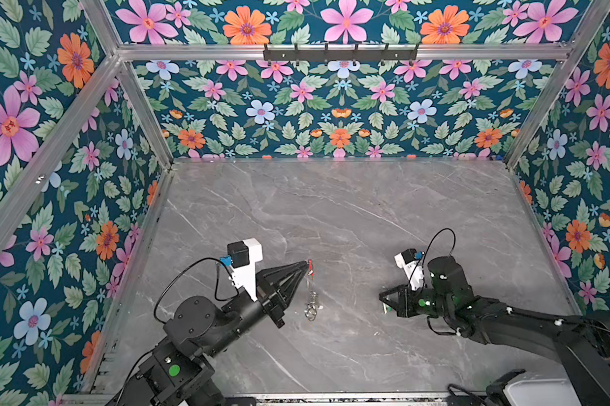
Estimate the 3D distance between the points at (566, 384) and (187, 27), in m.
1.063
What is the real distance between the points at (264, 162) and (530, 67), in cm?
84.9
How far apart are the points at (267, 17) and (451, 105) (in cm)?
59.9
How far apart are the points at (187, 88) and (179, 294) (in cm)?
58.2
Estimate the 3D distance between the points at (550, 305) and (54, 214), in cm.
118.1
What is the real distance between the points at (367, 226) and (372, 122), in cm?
33.8
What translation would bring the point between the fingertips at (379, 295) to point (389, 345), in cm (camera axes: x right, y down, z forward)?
1.8, 11.2, -2.4
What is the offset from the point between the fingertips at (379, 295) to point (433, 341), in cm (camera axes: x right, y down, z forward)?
12.5, 10.4, -1.9
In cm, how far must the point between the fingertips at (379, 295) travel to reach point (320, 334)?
17.2
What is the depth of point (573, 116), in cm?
97.5
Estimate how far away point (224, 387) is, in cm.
80.2
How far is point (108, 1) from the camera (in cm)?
86.1
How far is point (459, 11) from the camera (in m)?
0.884
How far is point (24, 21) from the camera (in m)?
0.684
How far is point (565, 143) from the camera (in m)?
1.005
